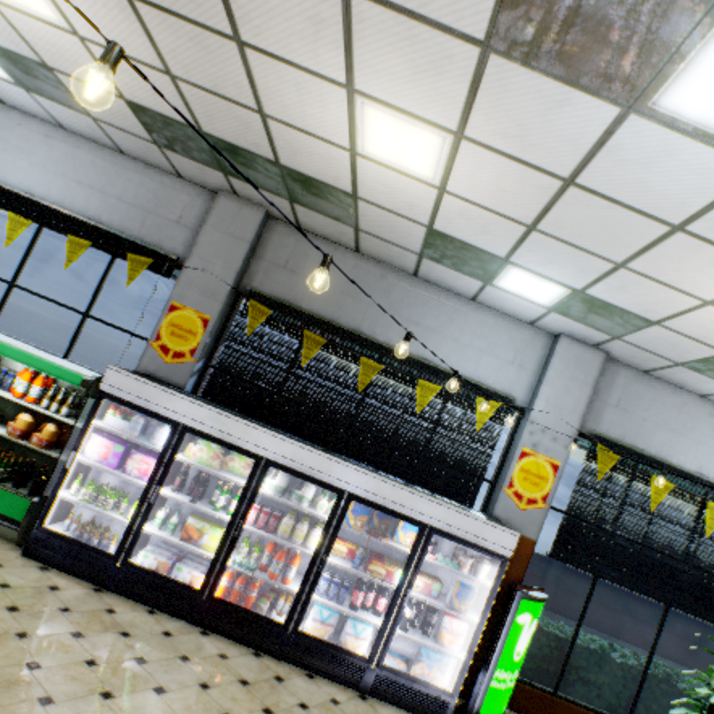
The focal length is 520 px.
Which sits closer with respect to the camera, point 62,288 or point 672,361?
point 672,361

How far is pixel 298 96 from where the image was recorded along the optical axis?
439cm

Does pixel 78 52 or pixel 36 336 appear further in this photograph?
pixel 36 336

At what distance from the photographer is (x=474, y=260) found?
5989mm

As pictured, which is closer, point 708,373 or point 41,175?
point 708,373

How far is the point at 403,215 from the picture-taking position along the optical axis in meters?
5.67

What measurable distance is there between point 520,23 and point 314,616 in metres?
5.84

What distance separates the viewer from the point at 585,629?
14.0 metres

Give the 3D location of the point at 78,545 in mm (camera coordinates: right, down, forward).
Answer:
(-3073, 2112, 5858)

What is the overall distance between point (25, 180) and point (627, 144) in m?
7.80

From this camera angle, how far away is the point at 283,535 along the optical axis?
5.93 metres

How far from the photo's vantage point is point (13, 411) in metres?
7.04

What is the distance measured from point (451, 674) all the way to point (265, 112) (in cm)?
629

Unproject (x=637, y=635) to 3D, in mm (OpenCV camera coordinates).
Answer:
(8390, 8334, 14365)

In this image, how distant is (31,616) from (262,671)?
223 cm

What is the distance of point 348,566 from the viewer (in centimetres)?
588

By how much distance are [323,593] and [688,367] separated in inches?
208

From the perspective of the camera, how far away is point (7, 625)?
453 centimetres

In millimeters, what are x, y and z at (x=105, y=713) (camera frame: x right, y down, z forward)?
(-1888, 2706, 3890)

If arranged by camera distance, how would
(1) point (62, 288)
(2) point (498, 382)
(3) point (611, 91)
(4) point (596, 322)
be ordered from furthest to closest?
(1) point (62, 288)
(2) point (498, 382)
(4) point (596, 322)
(3) point (611, 91)

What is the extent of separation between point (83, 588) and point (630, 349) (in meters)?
7.06

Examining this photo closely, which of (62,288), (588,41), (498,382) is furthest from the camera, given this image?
(62,288)

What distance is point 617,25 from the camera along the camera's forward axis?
2552mm
